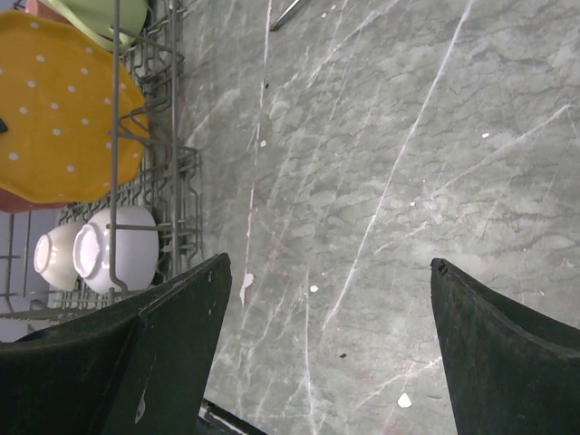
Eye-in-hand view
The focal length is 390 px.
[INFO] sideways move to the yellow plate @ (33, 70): left by 30.9 cm
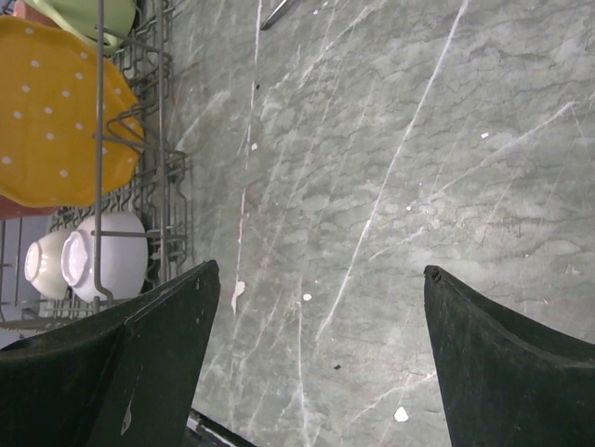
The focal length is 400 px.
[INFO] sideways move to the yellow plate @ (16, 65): left by 31.3 cm
